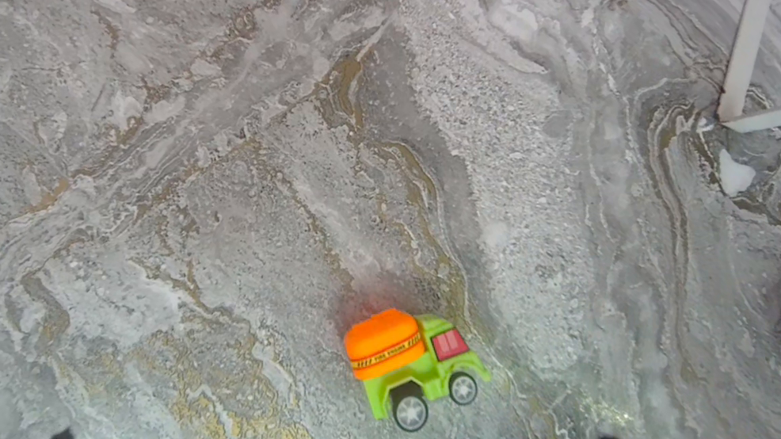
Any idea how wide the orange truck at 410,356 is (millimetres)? 41 mm.
